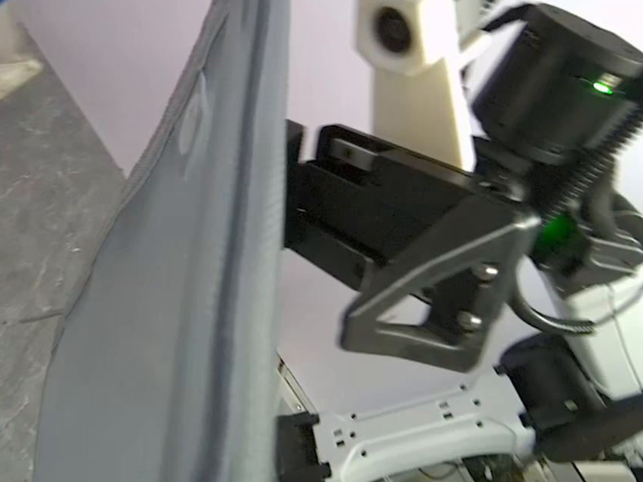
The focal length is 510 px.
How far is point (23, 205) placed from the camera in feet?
1.703

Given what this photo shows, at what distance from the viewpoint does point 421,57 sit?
197 millimetres

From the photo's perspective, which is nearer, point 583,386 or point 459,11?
point 459,11

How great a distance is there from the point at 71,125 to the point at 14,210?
201 millimetres

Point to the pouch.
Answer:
(177,361)

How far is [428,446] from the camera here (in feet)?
1.664

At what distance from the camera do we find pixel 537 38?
0.253m

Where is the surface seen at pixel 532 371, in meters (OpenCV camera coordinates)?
(0.176, 0.102, 0.512)

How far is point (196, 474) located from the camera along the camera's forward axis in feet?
0.236

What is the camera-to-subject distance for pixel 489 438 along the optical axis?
505mm

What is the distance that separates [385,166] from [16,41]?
8.88 inches

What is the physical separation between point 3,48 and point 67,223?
33.7 cm

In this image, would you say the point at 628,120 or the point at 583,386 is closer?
the point at 628,120

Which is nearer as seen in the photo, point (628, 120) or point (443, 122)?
point (443, 122)

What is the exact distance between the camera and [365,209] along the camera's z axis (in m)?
0.230

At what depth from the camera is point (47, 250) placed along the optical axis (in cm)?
52.4

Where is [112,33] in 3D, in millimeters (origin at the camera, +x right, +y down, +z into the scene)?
(-320, -299, 717)

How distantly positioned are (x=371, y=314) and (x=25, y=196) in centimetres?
50.6
